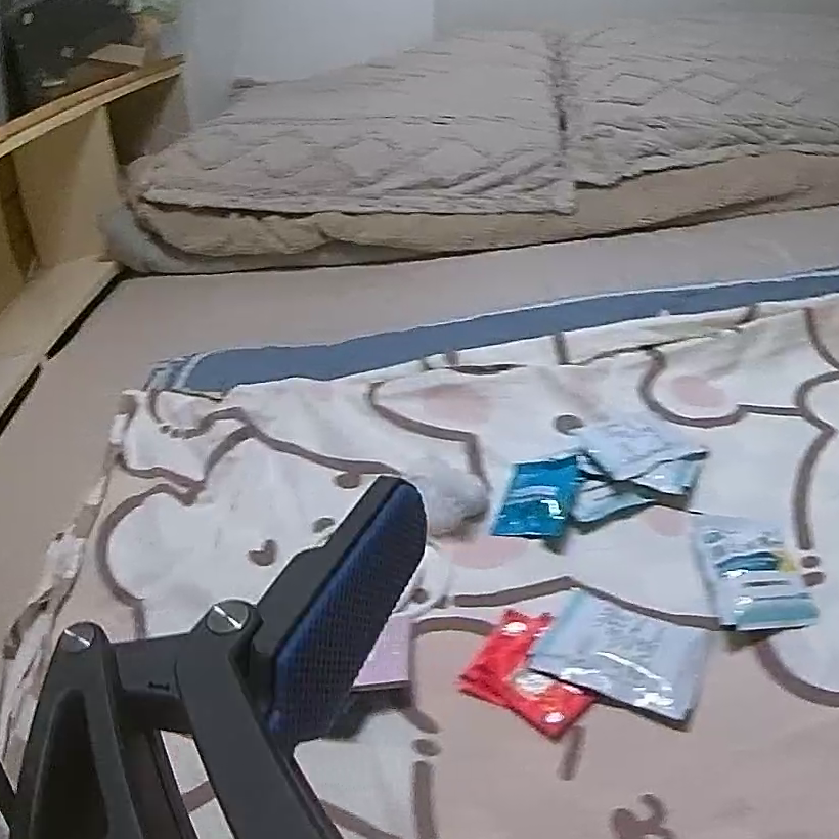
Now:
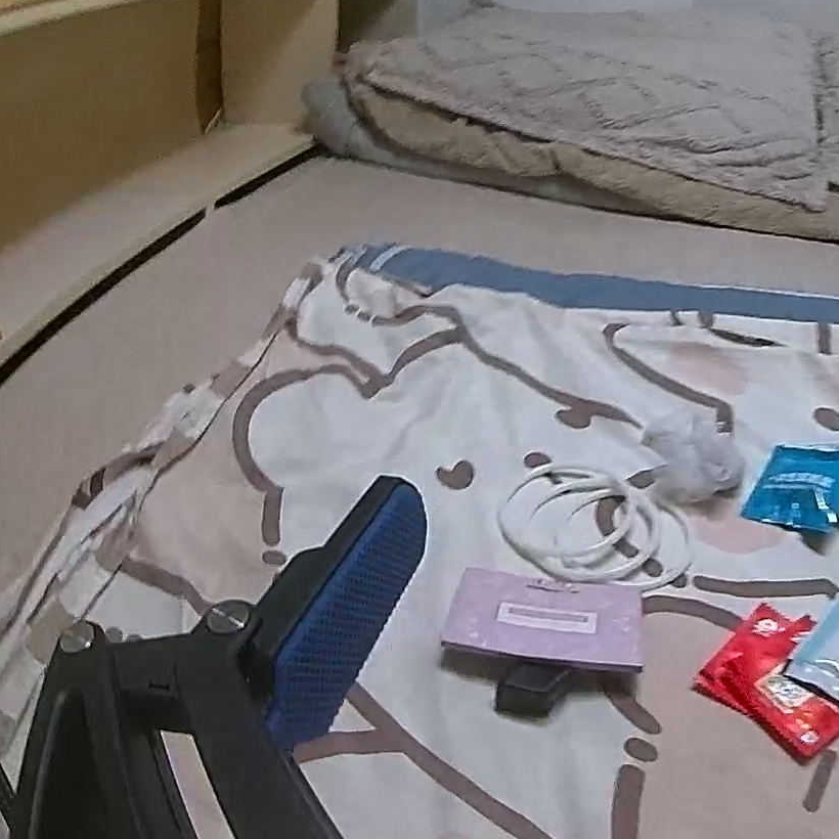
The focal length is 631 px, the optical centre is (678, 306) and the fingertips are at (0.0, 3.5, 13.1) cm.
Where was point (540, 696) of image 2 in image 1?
[340, 717]
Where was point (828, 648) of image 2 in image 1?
[561, 639]
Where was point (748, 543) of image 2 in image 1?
[498, 558]
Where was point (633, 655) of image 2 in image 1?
[401, 672]
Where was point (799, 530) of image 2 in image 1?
[539, 537]
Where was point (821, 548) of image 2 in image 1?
[560, 549]
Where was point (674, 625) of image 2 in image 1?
[441, 641]
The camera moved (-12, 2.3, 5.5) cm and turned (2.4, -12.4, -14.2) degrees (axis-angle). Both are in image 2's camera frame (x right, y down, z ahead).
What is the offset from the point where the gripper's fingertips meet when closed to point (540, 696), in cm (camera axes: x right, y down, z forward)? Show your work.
Match in image 1: (340, 717)
Lens distortion: too large to triangulate
Estimated depth ≈ 23.1 cm
Right of the camera ≈ -6.0 cm
Down from the camera ≈ 16.9 cm
Offset = (right, down, depth) − fingertips = (-6.0, 16.9, 23.1) − (0.0, 3.5, 13.1) = (-6.0, 13.4, 10.0) cm
Between the fingers? no
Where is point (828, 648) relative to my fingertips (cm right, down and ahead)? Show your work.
Match in image 1: (561, 639)
Lens distortion: too large to triangulate
Estimated depth ≈ 27.4 cm
Right of the camera ≈ 7.4 cm
Down from the camera ≈ 17.0 cm
Offset = (right, down, depth) − fingertips = (7.4, 17.0, 27.4) − (0.0, 3.5, 13.1) = (7.4, 13.5, 14.3) cm
Between the fingers? no
